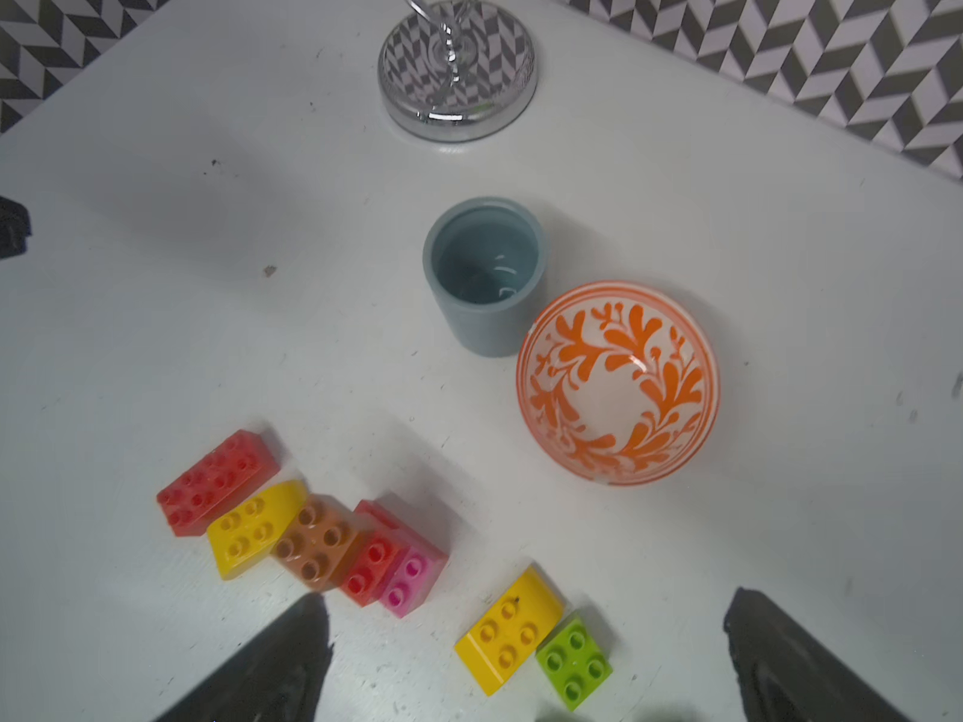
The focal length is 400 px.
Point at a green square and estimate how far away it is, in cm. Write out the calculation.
Location: (574, 662)
Opposite edges: (547, 677), (598, 645)
Span in the image = sqrt((598 - 547)^2 + (677 - 645)^2) = 60 px
True span: about 3.2 cm
Distance from the camera = focal length * true span / span in the image = 400 * 3.2 / 60 = 21.3 cm
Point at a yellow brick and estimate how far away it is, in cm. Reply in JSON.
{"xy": [509, 627], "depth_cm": 22.8}
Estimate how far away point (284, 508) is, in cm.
25.8
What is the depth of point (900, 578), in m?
0.240
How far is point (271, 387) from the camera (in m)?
0.298
